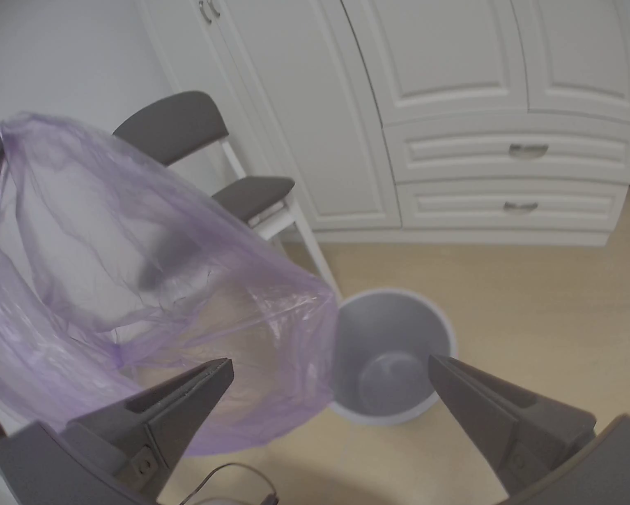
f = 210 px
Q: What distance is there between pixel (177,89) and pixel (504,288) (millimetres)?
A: About 1434 millimetres.
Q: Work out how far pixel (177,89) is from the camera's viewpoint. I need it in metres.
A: About 0.698 metres.
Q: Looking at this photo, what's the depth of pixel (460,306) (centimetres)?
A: About 50.9 centimetres.
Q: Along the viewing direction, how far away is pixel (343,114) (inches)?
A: About 21.9 inches.
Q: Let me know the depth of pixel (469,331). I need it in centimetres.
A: About 44.7 centimetres.
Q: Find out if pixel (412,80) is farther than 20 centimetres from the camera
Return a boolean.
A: True
